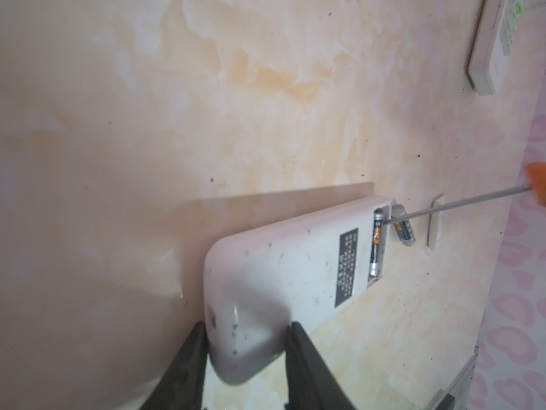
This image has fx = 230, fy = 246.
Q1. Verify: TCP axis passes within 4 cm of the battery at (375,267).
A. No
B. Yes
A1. A. No

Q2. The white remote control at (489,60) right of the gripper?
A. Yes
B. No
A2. A. Yes

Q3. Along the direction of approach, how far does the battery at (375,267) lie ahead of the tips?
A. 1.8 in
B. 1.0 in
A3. A. 1.8 in

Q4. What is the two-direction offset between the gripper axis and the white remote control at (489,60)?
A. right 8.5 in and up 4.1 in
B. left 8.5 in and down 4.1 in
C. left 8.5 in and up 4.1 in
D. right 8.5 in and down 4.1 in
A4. A. right 8.5 in and up 4.1 in

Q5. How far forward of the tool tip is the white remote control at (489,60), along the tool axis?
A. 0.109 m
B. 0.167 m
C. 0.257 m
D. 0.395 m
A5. B. 0.167 m

